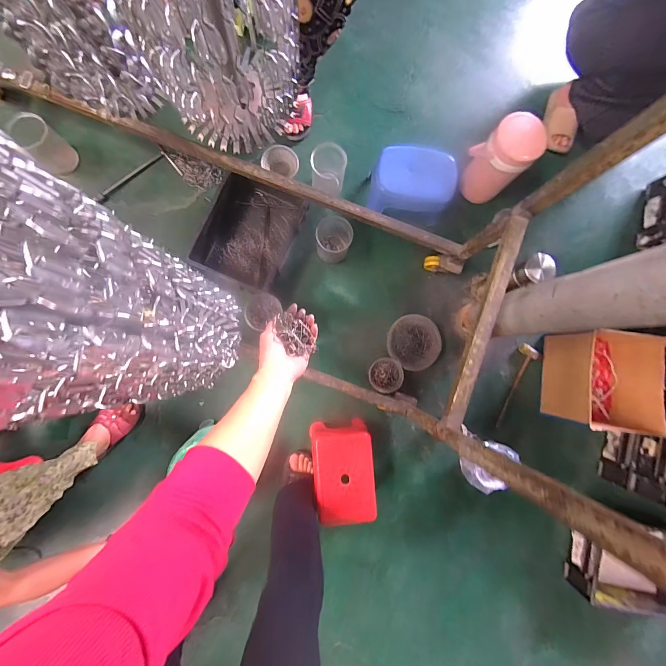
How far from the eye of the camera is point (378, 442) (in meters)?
1.01

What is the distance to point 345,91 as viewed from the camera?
1.08 meters

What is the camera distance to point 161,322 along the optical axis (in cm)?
33.3

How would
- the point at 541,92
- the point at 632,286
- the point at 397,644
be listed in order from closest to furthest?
the point at 632,286
the point at 397,644
the point at 541,92

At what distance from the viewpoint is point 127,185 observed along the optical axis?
3.319 feet

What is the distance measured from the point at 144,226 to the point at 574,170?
108.9 cm

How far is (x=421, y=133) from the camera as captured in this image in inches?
43.45

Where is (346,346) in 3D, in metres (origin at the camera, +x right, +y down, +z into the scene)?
(0.044, 0.042, 1.048)

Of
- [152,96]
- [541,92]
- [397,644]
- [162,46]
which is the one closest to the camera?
[162,46]

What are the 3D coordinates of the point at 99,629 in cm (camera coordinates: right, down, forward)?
(-12.6, 16.0, 17.6)

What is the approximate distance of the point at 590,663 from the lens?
3.512 ft

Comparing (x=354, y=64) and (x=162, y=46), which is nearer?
(x=162, y=46)

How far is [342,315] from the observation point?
105.2 cm

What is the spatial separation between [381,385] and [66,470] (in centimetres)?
78.7

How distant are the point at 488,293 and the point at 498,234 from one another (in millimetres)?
172

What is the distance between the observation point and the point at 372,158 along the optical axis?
1.09m

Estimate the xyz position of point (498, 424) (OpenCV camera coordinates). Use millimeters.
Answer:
(520, 287, 1025)

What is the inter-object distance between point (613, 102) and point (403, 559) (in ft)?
4.87

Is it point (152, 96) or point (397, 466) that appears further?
point (397, 466)

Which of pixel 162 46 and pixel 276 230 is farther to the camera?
pixel 276 230

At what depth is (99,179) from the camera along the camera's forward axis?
1.04 m

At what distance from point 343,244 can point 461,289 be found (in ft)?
1.40

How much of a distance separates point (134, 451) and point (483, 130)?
1.51 metres
